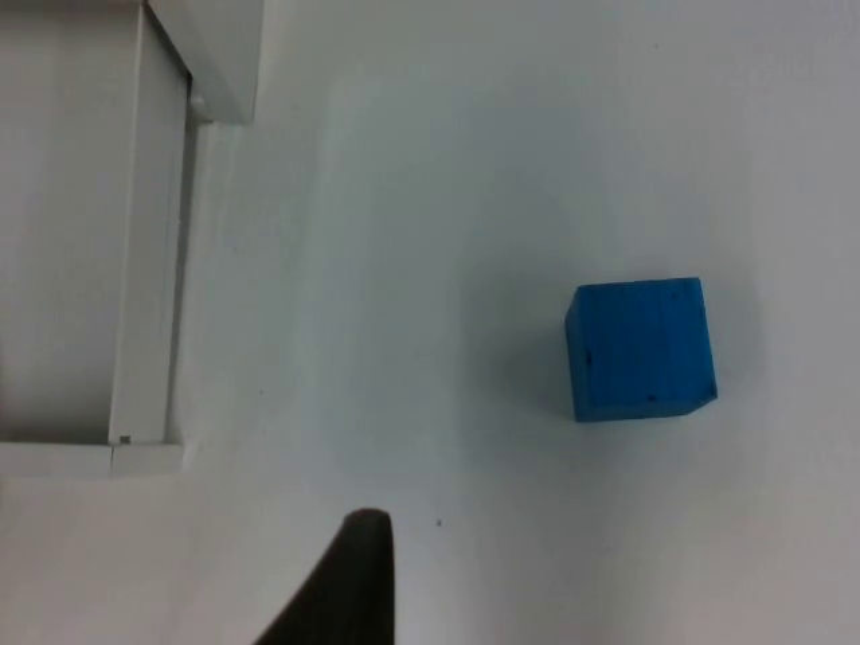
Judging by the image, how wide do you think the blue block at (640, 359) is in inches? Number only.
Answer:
2
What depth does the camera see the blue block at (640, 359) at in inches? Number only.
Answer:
13
